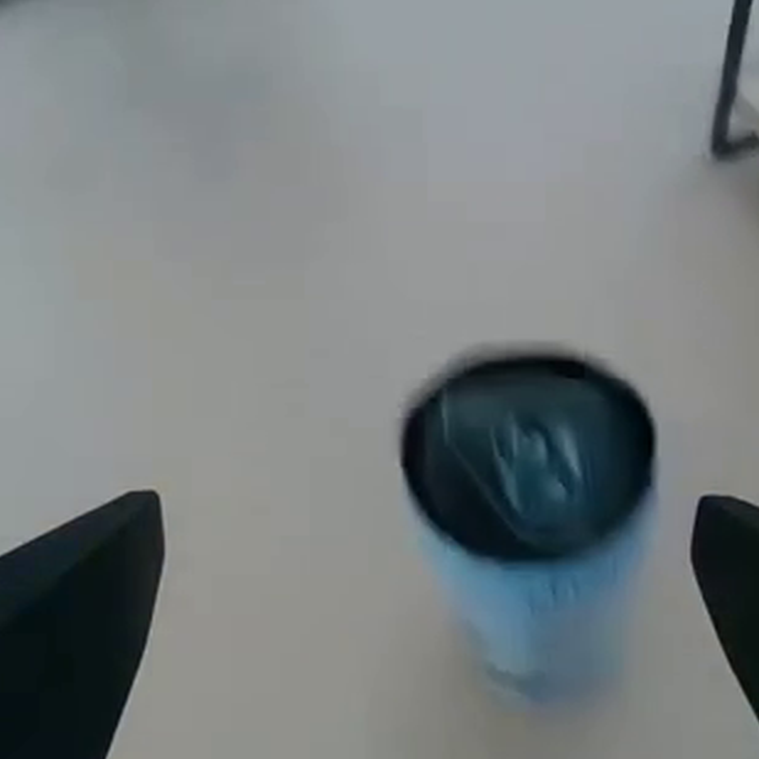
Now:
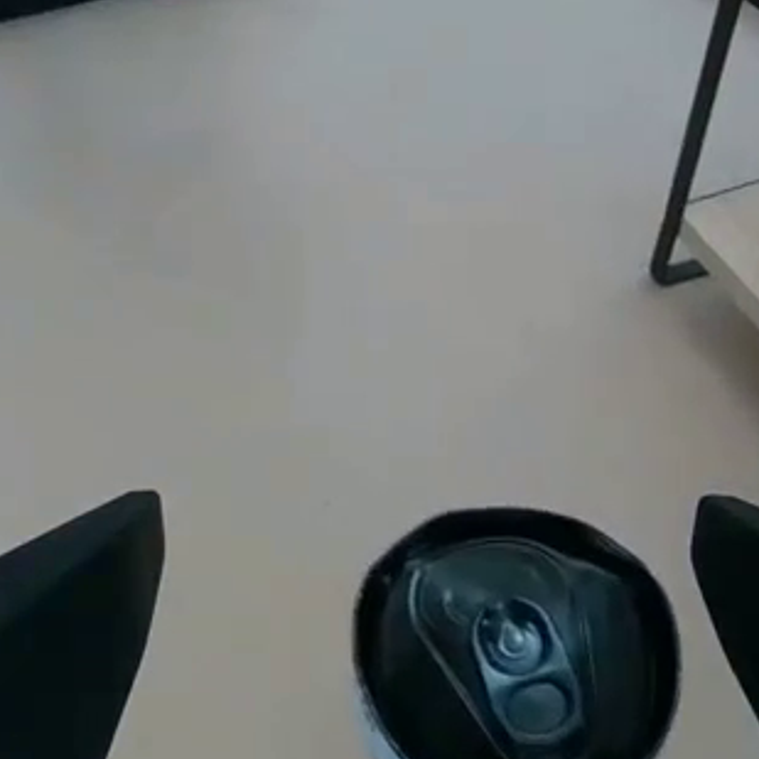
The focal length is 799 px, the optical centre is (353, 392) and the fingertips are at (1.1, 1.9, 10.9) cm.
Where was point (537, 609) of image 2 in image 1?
[544, 423]
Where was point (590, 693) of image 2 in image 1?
[585, 487]
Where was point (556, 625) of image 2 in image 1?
[558, 433]
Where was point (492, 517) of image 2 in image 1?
[510, 361]
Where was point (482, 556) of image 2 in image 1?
[500, 390]
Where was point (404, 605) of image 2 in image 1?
[439, 430]
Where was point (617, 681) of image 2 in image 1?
[608, 469]
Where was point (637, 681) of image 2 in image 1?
[622, 468]
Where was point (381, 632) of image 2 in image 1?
[425, 453]
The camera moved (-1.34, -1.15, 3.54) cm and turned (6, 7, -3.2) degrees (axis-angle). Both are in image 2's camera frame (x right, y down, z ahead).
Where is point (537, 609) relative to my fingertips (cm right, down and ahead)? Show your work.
Match in image 1: (544, 423)
Lens distortion: small
Corrected for the turn = (544, 423) rotated by (-6, -7, 3.2) degrees = (440, 514)
Shift in x = 440 - 537 = -97 px
Pixels from centre = 440 - 353 = 87 px
Depth = (focal length · move right - pixels from centre · move ahead) / shift = (799 · (-1.34) - 87 · 3.54) / (-97) = (-1070.66 - 307.98) / (-97) = -1378.64 / (-97) = 14.2 cm
Right of the camera = (x - centre x) · depth / focal length = (537 - 353) · 14.2 / 799 = 3.3 cm
Down from the camera = (y - centre y) · depth / focal length = (609 - 392) · 14.2 / 799 = 3.9 cm
From the fingertips = (right, down, depth) - fingertips = (3.3, 3.9, 14.2) - (1.1, 1.9, 10.9) = (2.2, 2.0, 3.3) cm
Between the fingers? no
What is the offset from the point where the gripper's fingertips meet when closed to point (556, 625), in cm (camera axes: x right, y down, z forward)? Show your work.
Match in image 1: (558, 433)
Lens distortion: small
Corrected for the turn = (558, 433) rotated by (-6, -7, 3.2) degrees = (453, 524)
Shift in x = 453 - 556 = -103 px
Pixels from centre = 453 - 353 = 100 px
Depth = (focal length · move right - pixels from centre · move ahead) / shift = (799 · (-1.34) - 100 · 3.54) / (-103) = (-1070.66 - 354) / (-103) = -1424.66 / (-103) = 13.8 cm
Right of the camera = (x - centre x) · depth / focal length = (556 - 353) · 13.8 / 799 = 3.5 cm
Down from the camera = (y - centre y) · depth / focal length = (625 - 392) · 13.8 / 799 = 4.0 cm
From the fingertips = (right, down, depth) - fingertips = (3.5, 4.0, 13.8) - (1.1, 1.9, 10.9) = (2.4, 2.1, 2.9) cm
Between the fingers? no
